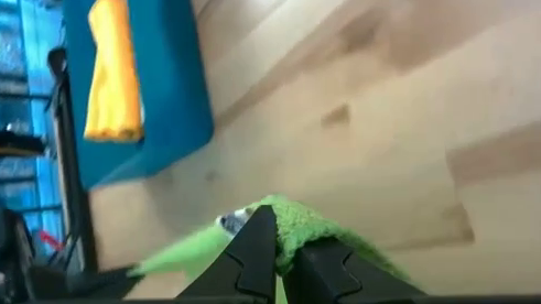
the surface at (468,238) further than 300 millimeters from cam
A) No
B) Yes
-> A) No
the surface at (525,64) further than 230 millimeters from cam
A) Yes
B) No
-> B) No
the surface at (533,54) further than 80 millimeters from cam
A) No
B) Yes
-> B) Yes
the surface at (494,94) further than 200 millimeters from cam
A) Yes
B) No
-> B) No
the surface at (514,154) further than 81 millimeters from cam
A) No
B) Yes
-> B) Yes
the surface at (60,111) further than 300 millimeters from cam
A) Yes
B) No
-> A) Yes
